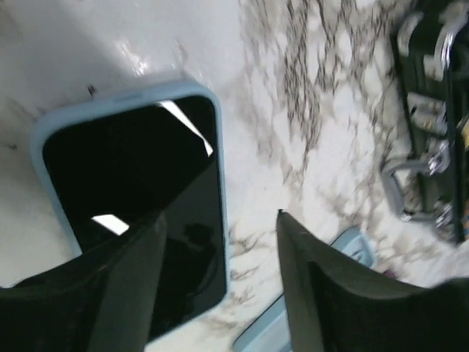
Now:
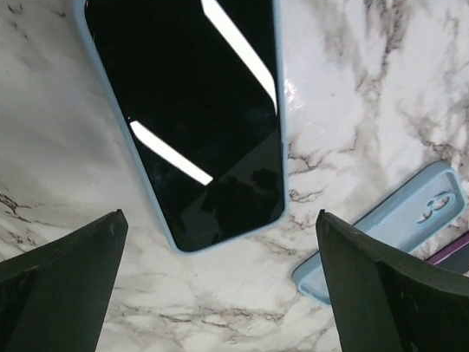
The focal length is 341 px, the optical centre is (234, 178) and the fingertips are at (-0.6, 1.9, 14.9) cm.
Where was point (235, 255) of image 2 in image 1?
[179, 339]
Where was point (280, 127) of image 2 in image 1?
[222, 215]
